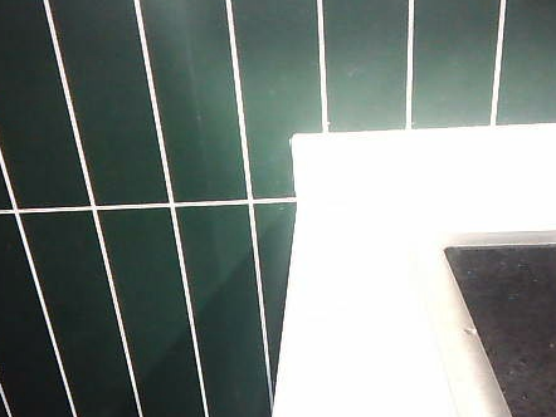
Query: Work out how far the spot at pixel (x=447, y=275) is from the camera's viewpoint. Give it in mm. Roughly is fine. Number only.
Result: 377
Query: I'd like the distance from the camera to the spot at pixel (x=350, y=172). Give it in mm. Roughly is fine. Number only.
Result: 535
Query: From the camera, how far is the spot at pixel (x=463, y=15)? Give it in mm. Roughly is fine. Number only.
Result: 489
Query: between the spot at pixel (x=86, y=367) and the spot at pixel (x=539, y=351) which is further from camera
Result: spot at pixel (x=86, y=367)
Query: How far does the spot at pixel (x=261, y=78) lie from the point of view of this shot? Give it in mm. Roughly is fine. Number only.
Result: 524
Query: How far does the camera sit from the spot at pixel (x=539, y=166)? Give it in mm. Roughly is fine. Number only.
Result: 515
